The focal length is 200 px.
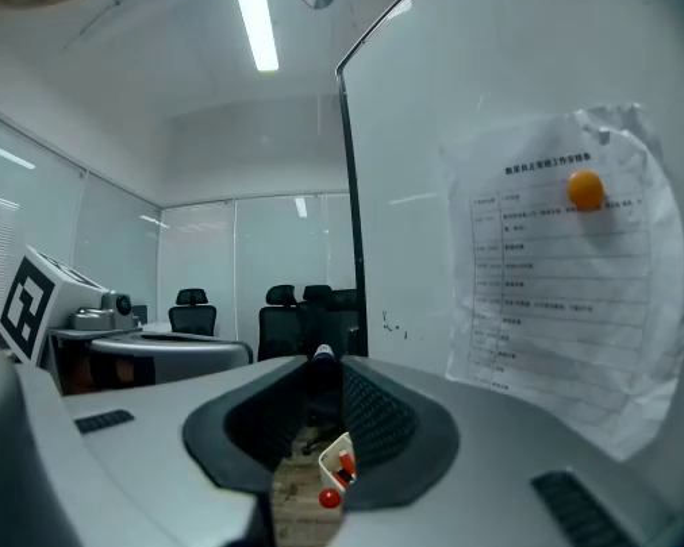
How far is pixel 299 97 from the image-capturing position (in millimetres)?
2117

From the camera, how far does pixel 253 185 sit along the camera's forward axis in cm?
229.8

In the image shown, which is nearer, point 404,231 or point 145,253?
point 404,231

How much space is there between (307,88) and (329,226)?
6.011ft

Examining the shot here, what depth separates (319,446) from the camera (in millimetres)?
1309

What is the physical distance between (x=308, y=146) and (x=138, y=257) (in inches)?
103.56

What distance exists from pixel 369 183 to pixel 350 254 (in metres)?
2.127

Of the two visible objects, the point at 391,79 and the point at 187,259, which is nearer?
the point at 391,79

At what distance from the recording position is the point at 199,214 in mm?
2201

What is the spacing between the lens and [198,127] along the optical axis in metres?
2.184

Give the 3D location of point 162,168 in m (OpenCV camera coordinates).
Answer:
(-2.557, -1.504, 2.070)

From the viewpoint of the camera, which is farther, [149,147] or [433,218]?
[149,147]

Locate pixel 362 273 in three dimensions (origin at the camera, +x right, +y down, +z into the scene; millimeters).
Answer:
(34, 0, 324)

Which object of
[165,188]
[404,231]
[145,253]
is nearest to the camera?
[404,231]

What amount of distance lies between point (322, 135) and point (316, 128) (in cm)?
14.1

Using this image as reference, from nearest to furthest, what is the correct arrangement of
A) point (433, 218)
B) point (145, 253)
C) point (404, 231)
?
point (433, 218) < point (404, 231) < point (145, 253)

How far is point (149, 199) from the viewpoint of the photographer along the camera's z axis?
188.0 centimetres

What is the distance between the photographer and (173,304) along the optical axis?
209.3 cm

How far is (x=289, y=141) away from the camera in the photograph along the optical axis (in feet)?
7.827

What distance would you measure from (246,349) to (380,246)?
0.725 ft

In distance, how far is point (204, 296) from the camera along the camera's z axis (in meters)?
1.914

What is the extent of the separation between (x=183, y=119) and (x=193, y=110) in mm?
295

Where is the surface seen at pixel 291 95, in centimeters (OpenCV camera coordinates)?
(-61.8, -232.0, 204.8)
